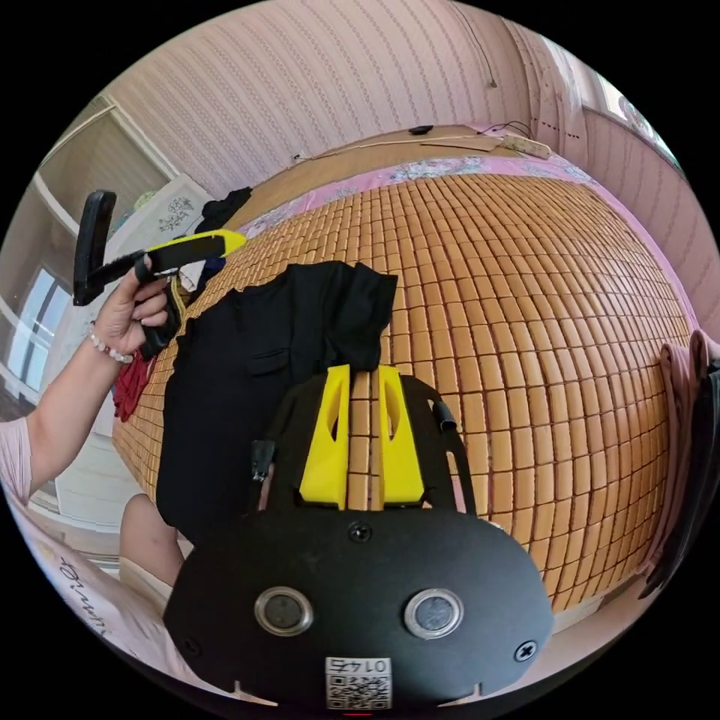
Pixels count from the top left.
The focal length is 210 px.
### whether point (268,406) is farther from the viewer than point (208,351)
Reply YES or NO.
NO.

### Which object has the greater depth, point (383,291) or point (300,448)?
Point (383,291).

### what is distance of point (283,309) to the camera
Around 34.7 cm.

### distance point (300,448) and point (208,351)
Around 43.7 cm.

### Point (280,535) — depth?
Around 4.1 cm.

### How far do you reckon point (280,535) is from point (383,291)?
Around 29.2 cm.

